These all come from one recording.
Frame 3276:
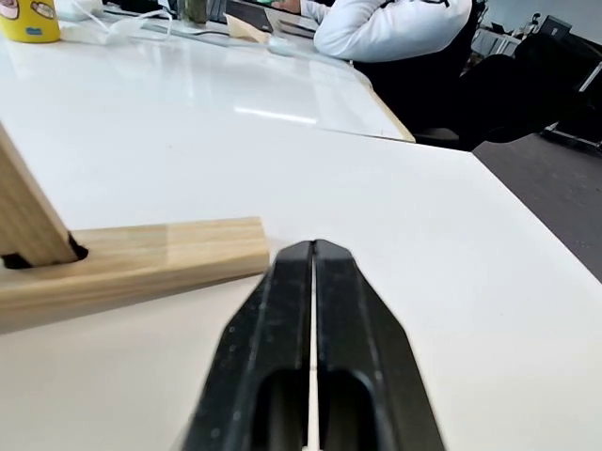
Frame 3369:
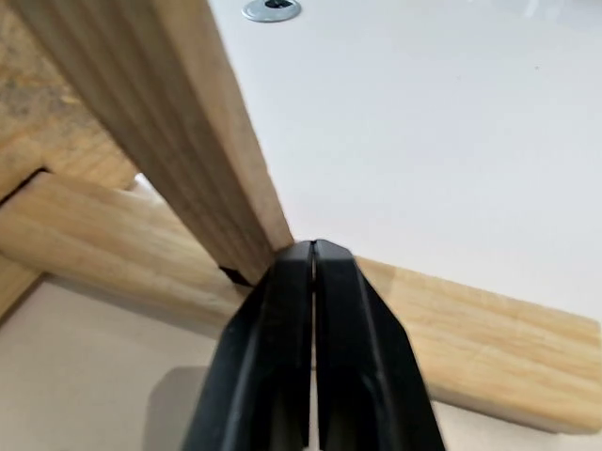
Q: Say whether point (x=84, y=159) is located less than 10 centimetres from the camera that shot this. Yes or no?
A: no
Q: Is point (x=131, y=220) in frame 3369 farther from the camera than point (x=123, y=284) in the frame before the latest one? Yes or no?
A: no
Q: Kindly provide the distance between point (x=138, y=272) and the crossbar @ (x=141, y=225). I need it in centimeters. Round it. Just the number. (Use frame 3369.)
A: 2
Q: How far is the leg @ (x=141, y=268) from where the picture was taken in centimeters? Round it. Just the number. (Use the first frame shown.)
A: 15
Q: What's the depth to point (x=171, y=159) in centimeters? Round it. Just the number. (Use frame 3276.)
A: 25
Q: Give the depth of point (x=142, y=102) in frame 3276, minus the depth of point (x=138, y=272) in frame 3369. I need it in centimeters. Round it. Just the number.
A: 20
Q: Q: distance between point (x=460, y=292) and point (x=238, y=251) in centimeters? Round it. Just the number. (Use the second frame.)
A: 8
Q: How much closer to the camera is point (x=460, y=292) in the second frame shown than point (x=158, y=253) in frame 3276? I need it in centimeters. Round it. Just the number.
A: 5
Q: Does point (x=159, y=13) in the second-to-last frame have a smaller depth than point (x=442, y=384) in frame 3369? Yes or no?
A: no
